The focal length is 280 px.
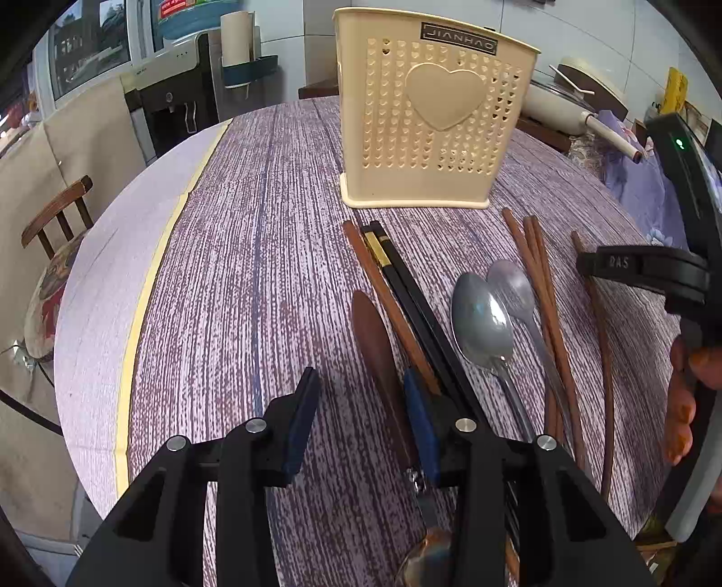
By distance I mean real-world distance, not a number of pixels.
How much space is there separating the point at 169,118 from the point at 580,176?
3.398 feet

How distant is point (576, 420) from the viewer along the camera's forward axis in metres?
0.106

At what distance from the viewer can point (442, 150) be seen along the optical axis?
173mm

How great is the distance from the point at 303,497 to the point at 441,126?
22.3 centimetres

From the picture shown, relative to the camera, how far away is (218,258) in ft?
0.567

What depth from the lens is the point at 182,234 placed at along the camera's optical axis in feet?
0.621

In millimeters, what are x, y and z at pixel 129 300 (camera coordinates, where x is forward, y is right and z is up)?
(149, -169, 2)

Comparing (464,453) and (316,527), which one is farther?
(316,527)

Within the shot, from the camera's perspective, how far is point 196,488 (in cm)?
5.3

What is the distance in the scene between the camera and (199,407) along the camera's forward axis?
0.372 ft

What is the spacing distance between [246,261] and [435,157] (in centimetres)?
15.2

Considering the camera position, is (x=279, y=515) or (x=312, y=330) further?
(x=312, y=330)

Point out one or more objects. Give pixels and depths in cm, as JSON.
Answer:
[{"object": "cream plastic holder", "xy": [429, 118], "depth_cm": 14.9}, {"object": "dark wooden-handled utensil", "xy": [379, 361], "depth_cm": 12.9}]

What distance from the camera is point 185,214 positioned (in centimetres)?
20.7

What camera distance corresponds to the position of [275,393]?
121 mm

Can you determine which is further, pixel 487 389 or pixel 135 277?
pixel 135 277

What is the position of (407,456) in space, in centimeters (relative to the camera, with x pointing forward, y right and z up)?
(10.4, 2.0, -6.5)

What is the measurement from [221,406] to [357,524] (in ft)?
0.271
